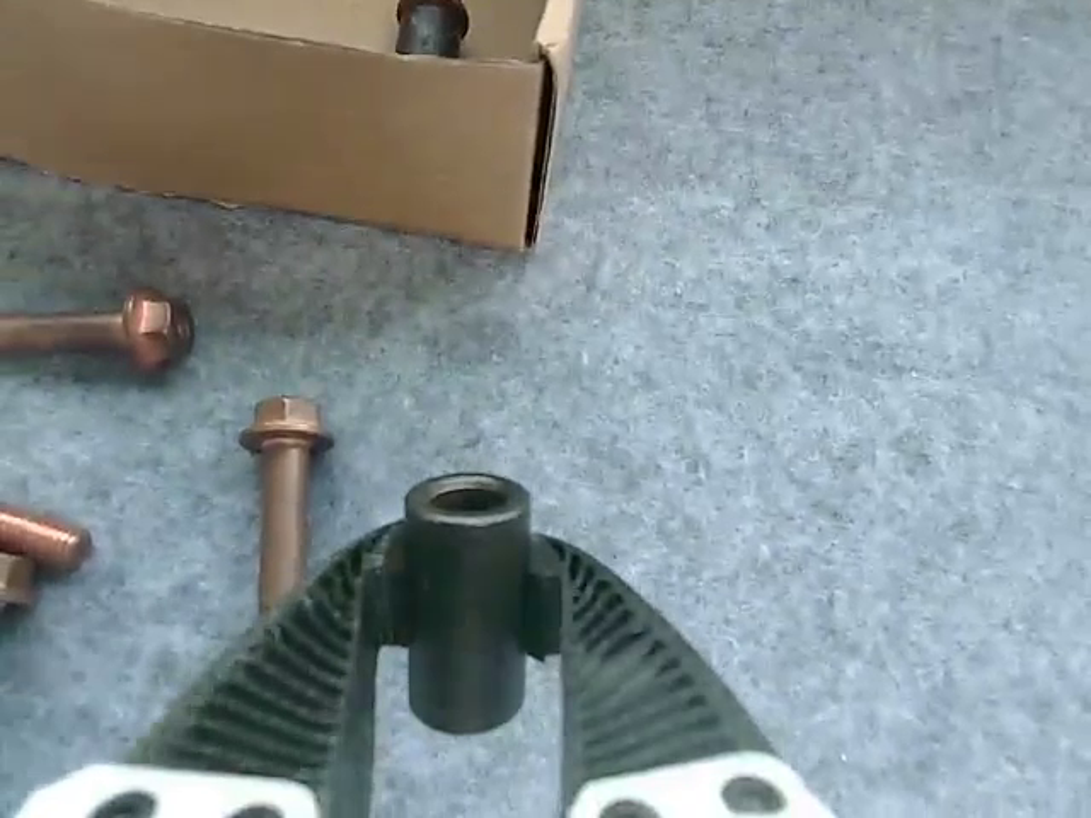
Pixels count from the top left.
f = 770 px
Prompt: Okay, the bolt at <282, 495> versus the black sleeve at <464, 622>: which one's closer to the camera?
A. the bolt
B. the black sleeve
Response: B.

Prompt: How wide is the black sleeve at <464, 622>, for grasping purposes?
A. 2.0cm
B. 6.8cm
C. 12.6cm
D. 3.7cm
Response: A.

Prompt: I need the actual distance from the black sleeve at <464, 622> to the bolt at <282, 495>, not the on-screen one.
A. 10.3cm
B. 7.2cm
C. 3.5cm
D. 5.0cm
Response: B.

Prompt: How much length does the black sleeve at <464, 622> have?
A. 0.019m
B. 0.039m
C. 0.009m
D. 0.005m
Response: B.

